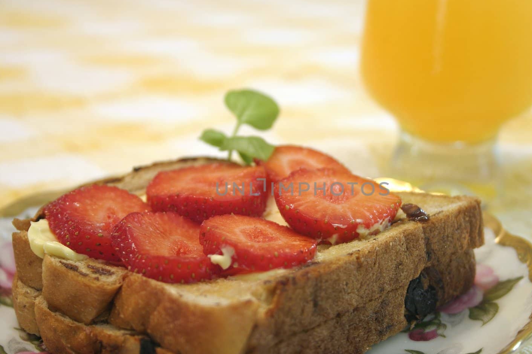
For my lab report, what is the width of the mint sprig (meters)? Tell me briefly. Approximately 0.023 m.
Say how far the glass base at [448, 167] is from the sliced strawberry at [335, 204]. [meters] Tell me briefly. Around 0.150 m, point to point.
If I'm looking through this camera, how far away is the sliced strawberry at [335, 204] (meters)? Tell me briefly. 0.289 m from the camera.
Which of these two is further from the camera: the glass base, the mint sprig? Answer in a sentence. My answer is the glass base.
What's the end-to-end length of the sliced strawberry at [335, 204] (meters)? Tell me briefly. Best guess, 0.035 m.
